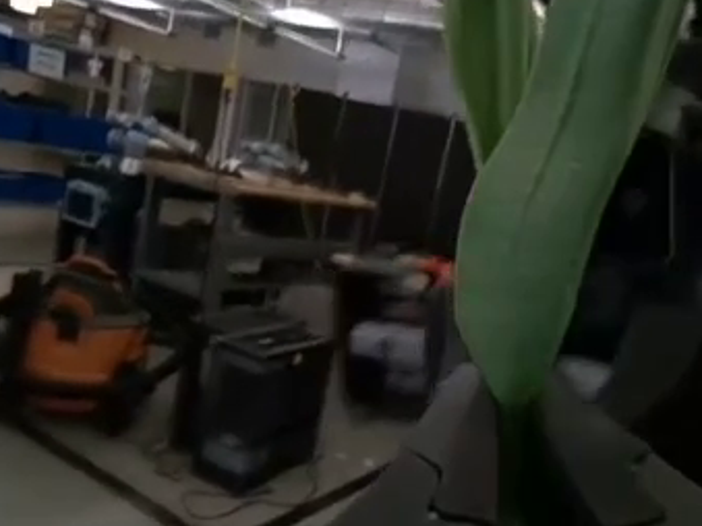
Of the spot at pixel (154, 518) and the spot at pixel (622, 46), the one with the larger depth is the spot at pixel (154, 518).
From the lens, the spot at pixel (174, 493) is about 8 feet away.
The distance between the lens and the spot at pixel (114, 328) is 9 feet.
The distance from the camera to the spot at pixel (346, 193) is 16 feet.
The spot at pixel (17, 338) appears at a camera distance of 9 feet.
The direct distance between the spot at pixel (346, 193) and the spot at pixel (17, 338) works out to 8 feet.
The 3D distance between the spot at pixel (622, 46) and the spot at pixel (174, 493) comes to 9 feet.
